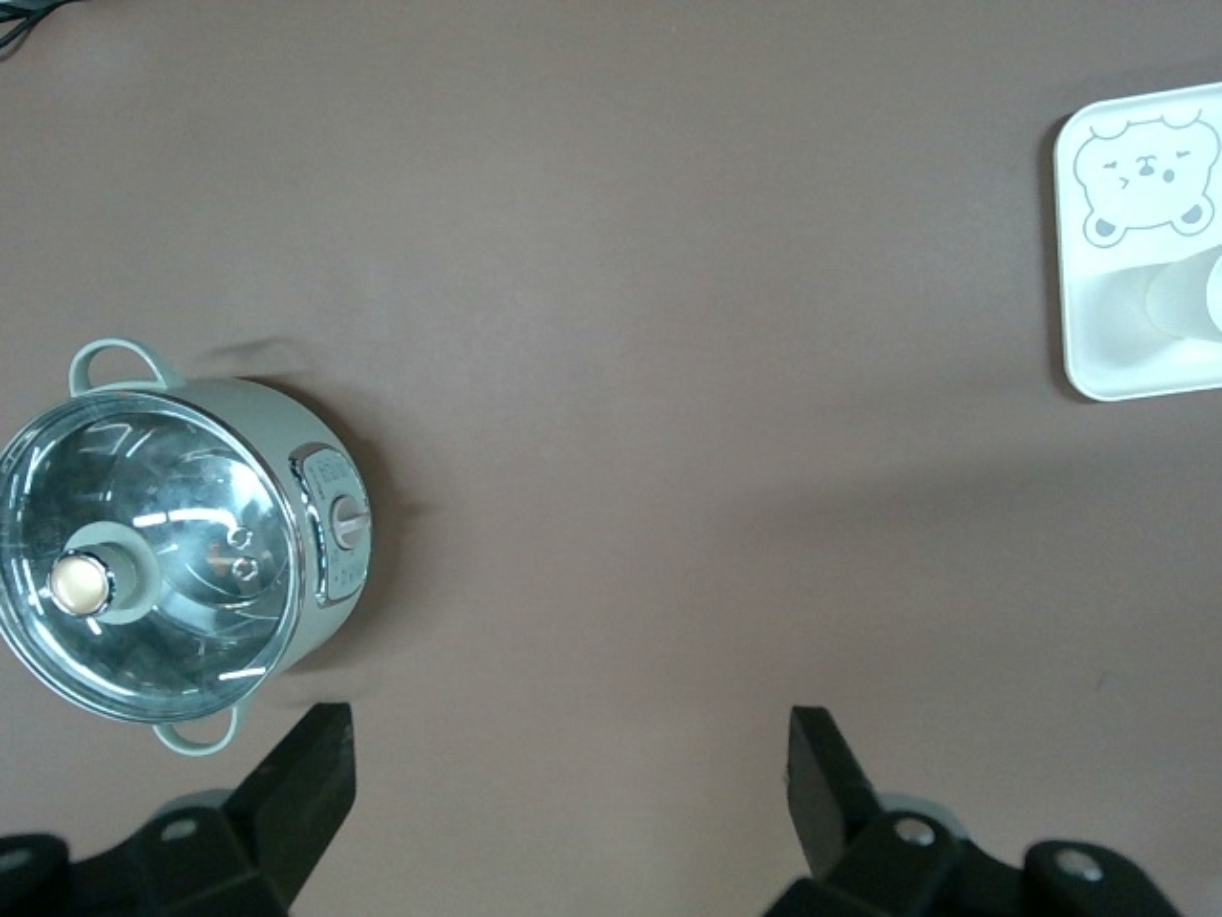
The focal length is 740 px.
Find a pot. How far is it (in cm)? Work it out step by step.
Position in the image: (184, 520)
Endpoints: (55, 691), (281, 394)
Size in the image = √((281 − 55)² + (691 − 394)²) = 373 px
Real size ≈ 27.3 cm
Depth = focal length × real size / size in the image = 740 × 27.3 / 373 = 54.2 cm
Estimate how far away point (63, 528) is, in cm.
54.9
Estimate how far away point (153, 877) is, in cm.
9.9
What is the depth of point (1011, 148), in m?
0.56
